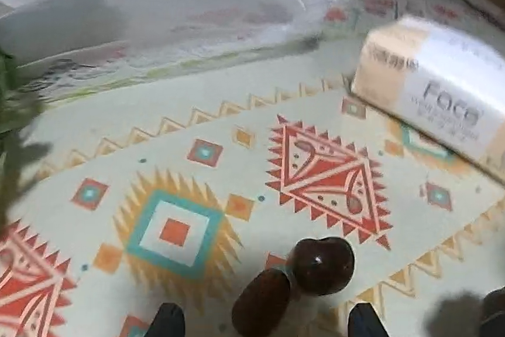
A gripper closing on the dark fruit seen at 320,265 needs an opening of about 0.028m.
